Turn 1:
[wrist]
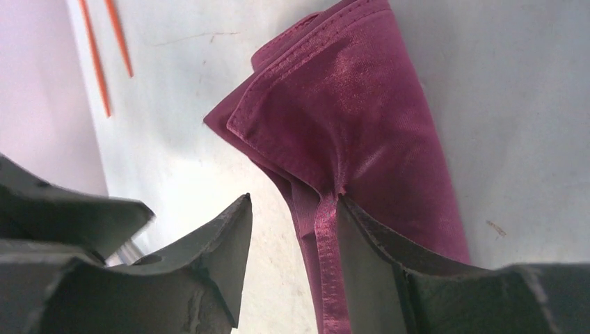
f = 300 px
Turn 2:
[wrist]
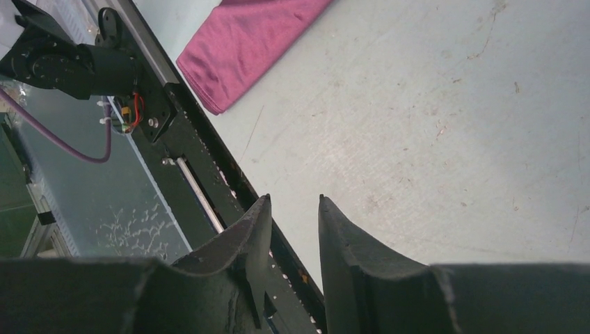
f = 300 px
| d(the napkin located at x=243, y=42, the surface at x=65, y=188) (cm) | 55.4 |
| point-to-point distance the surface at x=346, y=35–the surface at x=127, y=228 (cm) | 45.6 |
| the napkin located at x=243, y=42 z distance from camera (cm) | 29.3 |
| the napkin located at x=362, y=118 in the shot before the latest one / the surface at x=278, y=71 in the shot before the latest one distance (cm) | 3.7 |
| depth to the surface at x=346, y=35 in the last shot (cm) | 26.0 |
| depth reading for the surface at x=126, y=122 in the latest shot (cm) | 43.2 |
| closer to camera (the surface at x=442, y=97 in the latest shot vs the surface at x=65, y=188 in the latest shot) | surface at x=442, y=97 in the latest shot |
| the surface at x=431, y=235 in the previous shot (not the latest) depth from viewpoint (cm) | 11.8 |
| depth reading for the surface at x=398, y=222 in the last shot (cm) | 25.9 |
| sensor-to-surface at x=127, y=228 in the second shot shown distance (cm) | 49.6 |
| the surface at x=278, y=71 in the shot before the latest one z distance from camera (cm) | 11.5 |
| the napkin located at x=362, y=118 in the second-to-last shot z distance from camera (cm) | 11.7 |
